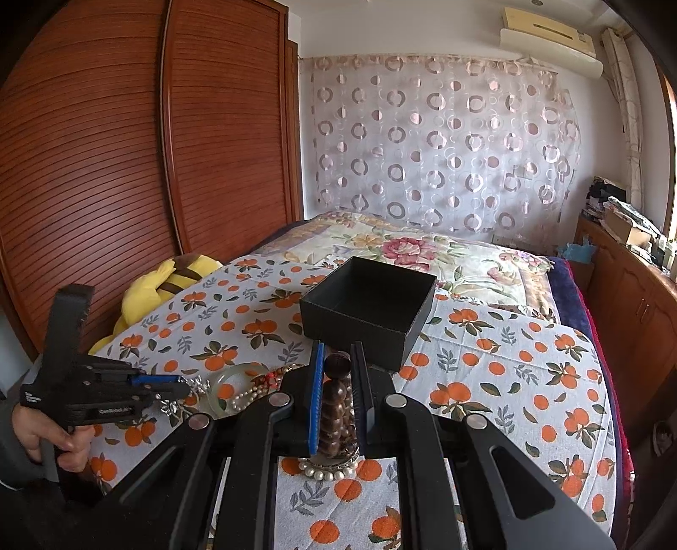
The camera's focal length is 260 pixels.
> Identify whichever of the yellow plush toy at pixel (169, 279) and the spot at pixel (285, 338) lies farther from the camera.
the yellow plush toy at pixel (169, 279)
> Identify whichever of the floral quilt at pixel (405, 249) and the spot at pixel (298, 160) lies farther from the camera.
the spot at pixel (298, 160)
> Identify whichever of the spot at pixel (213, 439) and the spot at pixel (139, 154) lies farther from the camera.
the spot at pixel (139, 154)
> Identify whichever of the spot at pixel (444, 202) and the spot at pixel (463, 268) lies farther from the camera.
the spot at pixel (444, 202)
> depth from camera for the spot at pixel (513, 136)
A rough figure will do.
137 cm
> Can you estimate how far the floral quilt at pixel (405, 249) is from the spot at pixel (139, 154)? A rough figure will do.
119 cm
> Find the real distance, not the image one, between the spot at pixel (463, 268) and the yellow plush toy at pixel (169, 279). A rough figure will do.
107 cm
